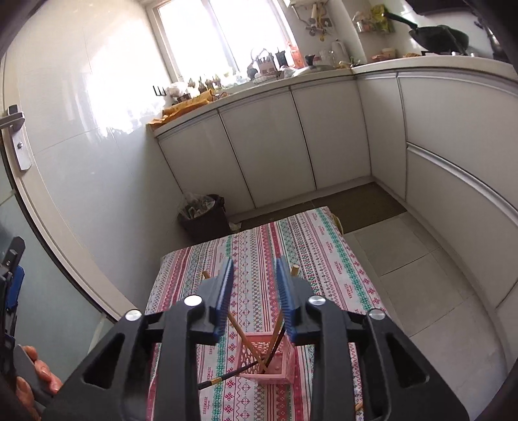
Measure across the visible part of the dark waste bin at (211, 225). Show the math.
Real size ≈ 25.2 cm
Edge pixels: (180, 225), (224, 213)
Size in the image = sqrt((224 - 180)^2 + (225 - 213)^2) = 46 px
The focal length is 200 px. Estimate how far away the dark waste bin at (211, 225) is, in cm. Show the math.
Depth = focal length * real size / size in the image = 200 * 25.2 / 46 = 109.6 cm
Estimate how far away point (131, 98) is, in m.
0.798
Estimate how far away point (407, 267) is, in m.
0.633
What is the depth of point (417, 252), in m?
0.659
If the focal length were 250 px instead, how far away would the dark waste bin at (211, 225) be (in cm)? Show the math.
Depth = focal length * real size / size in the image = 250 * 25.2 / 46 = 137.0 cm
